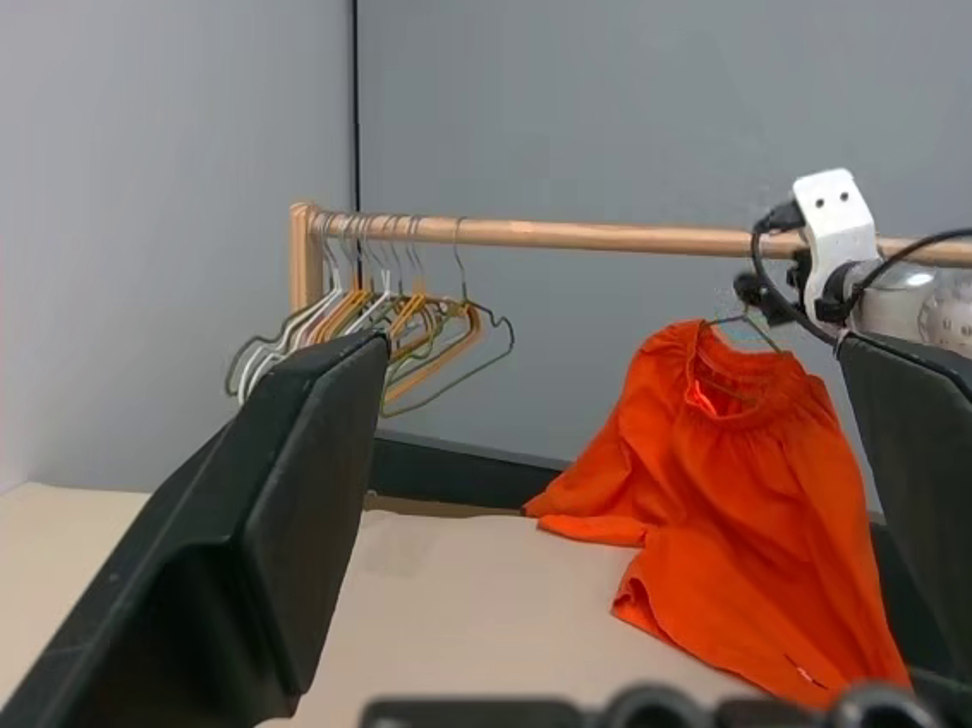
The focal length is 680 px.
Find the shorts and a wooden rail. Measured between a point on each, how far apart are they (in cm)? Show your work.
Shorts: pixel (730, 497), depth ≈ 64.0 cm
Wooden rail: pixel (601, 236), depth ≈ 67.7 cm
Offset across the image ≈ 28.1 cm
Depth offset = 67.7 − 64.0 = 3.7 cm
Total distance = √(offset across the image² + depth offset²) = √(28.1² + 3.7²) = 28.3 cm
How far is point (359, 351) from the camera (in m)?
0.092
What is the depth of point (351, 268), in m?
0.735
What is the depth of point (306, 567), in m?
0.074
